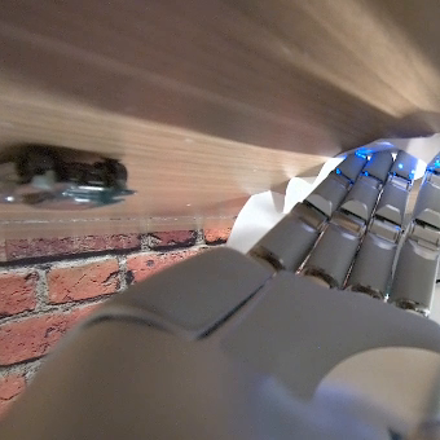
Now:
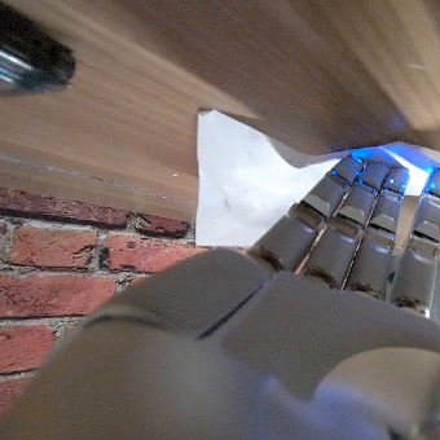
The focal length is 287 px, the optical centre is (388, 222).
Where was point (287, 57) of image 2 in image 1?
[283, 134]
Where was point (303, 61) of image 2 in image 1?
[295, 134]
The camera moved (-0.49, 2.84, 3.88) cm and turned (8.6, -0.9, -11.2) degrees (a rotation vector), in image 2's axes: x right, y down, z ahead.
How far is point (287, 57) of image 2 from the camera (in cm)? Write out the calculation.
Same point in image 1: (283, 134)
Lens distortion: small, but non-square pixels can throw off triangulation
Depth ≈ 10.4 cm
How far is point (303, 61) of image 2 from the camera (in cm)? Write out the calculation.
Same point in image 1: (295, 134)
Lens distortion: small, but non-square pixels can throw off triangulation
Depth ≈ 10.5 cm
